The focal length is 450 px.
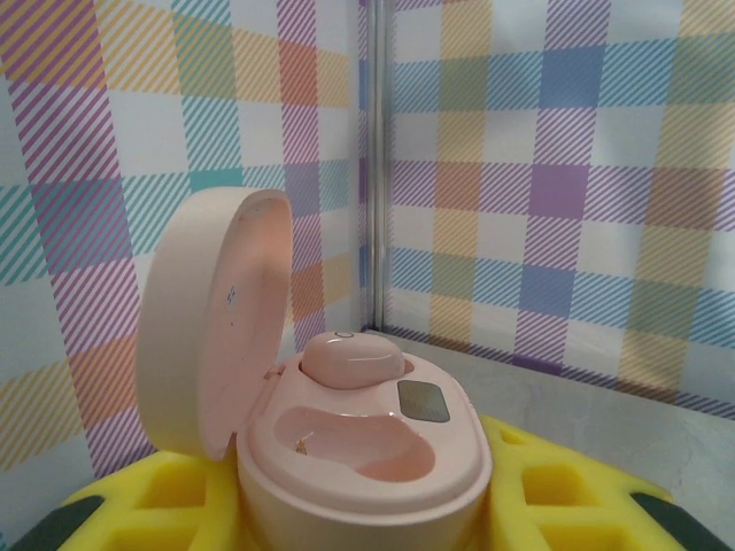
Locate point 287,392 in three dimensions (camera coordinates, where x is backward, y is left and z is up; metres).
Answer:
(-0.080, 0.013, -0.020)

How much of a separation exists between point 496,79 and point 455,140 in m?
0.120

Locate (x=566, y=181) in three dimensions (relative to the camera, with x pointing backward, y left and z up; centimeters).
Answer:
(-74.2, -34.0, 15.7)

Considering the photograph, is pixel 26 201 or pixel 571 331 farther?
pixel 571 331

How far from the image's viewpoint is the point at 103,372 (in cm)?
49.5

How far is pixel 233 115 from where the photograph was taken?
59.8cm

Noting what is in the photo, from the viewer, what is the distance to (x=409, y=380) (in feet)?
0.289

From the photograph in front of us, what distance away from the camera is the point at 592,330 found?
776 mm

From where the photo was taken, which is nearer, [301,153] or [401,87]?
[301,153]

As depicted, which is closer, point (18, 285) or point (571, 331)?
point (18, 285)

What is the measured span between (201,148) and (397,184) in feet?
1.439

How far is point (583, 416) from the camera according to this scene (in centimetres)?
64.1

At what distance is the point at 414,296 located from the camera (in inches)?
37.39

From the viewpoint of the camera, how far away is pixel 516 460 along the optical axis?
6.8cm

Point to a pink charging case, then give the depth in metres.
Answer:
(368, 459), 0.067 metres

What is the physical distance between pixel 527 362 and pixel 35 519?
30.11 inches

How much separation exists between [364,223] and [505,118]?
0.330m

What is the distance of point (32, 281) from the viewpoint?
0.425 meters
